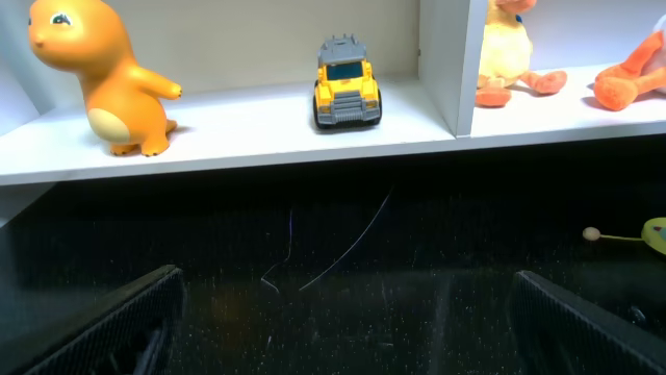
If a caption for this image read 'the yellow truck is on the left, the yellow duck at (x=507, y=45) is on the right', would the caption contain an error?

no

Sweeping the yellow duck away from the orange toy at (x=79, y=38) means moving it which way in the image, right or left?

right

Of the orange toy or the yellow truck, which would a right-moving sweep hit last?

the yellow truck

